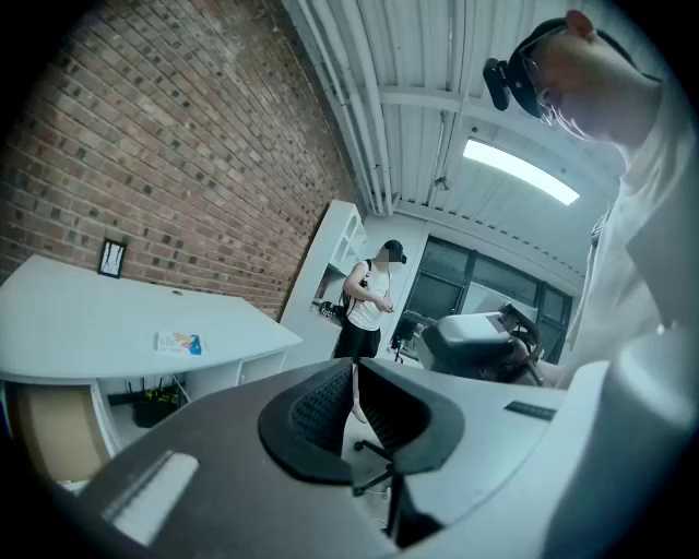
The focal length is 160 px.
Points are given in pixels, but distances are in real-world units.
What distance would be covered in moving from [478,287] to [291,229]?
313.1 cm

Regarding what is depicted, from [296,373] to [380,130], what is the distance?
189.3cm

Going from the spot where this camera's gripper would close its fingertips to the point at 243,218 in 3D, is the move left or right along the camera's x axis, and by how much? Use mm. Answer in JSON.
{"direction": "left", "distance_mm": 716}

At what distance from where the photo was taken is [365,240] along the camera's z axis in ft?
6.590

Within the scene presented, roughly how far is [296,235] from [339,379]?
4.898 feet

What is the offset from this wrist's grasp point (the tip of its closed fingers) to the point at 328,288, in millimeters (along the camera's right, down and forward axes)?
(-320, 86, 2015)

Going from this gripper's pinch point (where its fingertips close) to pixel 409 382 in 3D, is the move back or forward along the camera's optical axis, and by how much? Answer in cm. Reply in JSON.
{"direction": "back", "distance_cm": 4.0}

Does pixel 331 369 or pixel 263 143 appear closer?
pixel 331 369

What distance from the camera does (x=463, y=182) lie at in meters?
1.722

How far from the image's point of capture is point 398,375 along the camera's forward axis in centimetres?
8.2

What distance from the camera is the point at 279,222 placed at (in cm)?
119.3

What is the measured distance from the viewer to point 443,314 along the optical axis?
2614mm

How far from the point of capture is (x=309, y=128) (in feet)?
3.308

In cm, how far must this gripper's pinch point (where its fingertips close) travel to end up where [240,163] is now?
117.4

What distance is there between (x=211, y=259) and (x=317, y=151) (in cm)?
117.8

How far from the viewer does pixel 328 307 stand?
161.5cm

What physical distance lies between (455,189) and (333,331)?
2398 mm

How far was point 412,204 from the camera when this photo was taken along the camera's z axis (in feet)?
8.553

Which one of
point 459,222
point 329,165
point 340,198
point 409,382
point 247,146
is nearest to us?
point 409,382

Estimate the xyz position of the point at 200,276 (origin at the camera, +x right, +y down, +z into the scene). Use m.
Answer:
(-0.920, -0.008, 0.794)

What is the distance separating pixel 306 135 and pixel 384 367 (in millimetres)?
1538

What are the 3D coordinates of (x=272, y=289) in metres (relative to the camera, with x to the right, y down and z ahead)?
(-0.716, 0.106, 1.397)

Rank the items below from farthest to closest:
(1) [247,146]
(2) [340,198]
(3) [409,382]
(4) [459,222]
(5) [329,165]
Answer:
1. (4) [459,222]
2. (2) [340,198]
3. (5) [329,165]
4. (1) [247,146]
5. (3) [409,382]

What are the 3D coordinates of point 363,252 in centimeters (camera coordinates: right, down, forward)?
(16.3, -38.0, 244.1)

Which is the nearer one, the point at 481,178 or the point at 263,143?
the point at 263,143

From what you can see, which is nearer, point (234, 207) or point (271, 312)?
point (234, 207)

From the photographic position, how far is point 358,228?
1.737 meters
